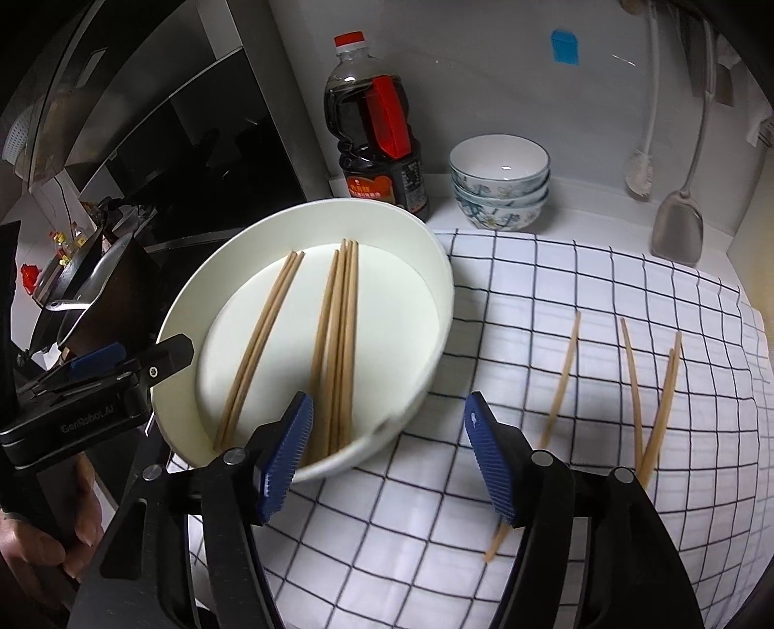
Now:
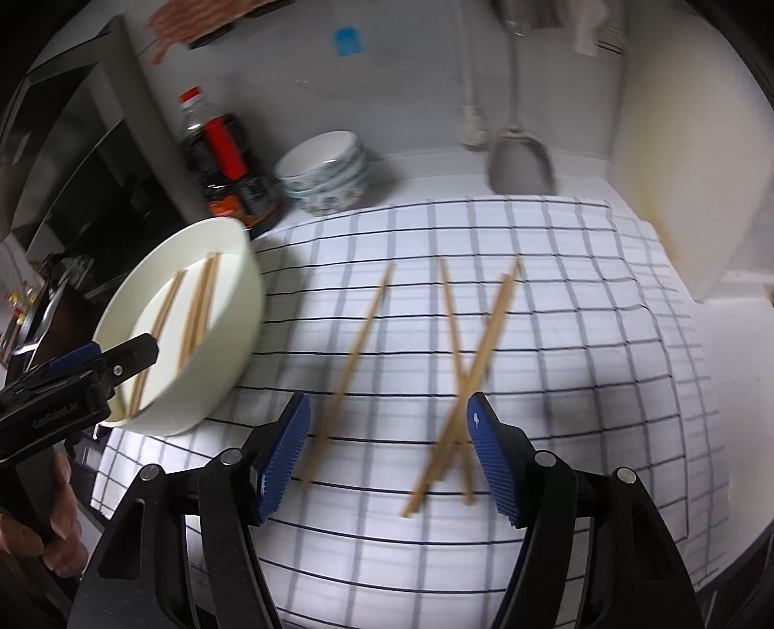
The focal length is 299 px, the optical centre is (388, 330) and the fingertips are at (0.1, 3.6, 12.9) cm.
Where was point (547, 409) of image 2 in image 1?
[688, 485]
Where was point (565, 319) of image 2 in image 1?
[707, 403]
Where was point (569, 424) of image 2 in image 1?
[698, 499]
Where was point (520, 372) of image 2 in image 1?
[677, 451]
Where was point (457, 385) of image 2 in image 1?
[635, 461]
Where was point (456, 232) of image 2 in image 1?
[632, 291]
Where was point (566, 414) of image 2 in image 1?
[698, 491]
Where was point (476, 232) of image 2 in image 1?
[647, 296]
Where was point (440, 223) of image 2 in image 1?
[618, 277]
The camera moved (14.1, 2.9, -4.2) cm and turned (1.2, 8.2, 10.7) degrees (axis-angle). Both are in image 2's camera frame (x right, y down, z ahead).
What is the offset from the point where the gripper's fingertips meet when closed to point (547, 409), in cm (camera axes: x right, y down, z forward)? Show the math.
Same point in image 1: (688, 485)
Lens distortion: too large to triangulate
Depth ≈ 20.7 cm
Right of the camera ≈ 12.6 cm
Down from the camera ≈ 6.3 cm
From the fingertips = (right, down, depth) − fingertips = (12.6, 6.3, 20.7) − (0.1, 3.6, 12.9) = (12.5, 2.7, 7.8) cm
Between the fingers? no
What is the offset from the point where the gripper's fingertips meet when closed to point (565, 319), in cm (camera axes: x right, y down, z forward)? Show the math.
Same point in image 1: (707, 403)
Lens distortion: too large to triangulate
Depth ≈ 24.5 cm
Right of the camera ≈ 16.7 cm
Down from the camera ≈ -1.1 cm
From the fingertips = (right, down, depth) − fingertips = (16.7, -1.1, 24.5) − (0.1, 3.6, 12.9) = (16.6, -4.7, 11.6) cm
Between the fingers? no
